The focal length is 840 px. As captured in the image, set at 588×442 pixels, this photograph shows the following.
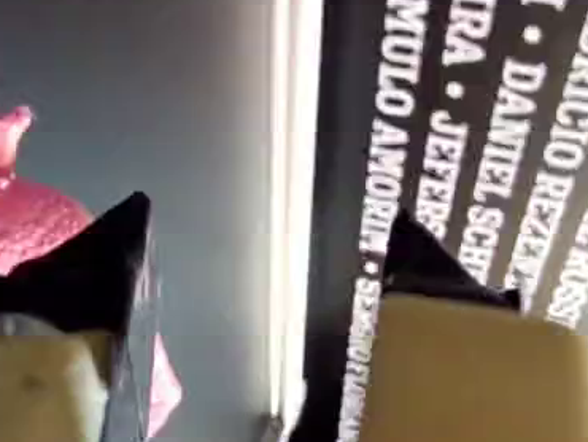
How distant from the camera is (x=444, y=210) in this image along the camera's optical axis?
71.6 cm

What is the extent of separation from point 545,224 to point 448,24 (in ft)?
0.65

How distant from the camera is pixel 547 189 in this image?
0.67m

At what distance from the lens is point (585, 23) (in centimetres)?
56.8

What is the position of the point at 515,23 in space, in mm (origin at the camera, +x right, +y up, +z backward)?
(150, 133, -583)

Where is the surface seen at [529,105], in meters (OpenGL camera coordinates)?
(0.172, 0.084, -0.623)

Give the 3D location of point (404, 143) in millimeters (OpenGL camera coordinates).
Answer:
(88, 61, -680)

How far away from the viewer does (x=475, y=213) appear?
708 mm

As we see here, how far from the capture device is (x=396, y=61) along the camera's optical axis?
62.9cm

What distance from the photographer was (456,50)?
1.998ft

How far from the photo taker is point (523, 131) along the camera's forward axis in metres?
0.64

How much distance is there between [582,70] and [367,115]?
16.2cm

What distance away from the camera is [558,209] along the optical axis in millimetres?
679

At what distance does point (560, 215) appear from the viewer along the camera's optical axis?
68.2cm
